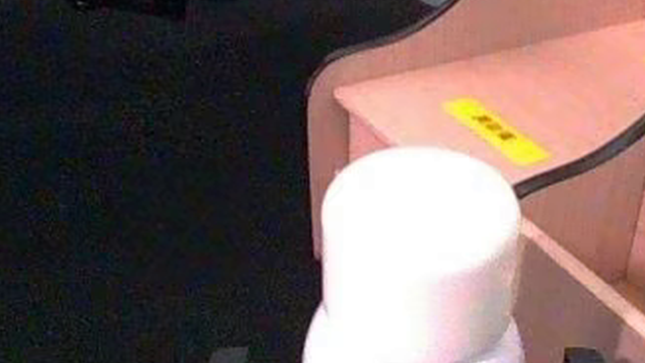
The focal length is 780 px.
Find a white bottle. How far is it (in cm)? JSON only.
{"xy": [411, 348], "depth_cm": 13.2}
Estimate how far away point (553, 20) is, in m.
0.351
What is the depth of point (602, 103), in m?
0.304
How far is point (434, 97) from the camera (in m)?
0.304
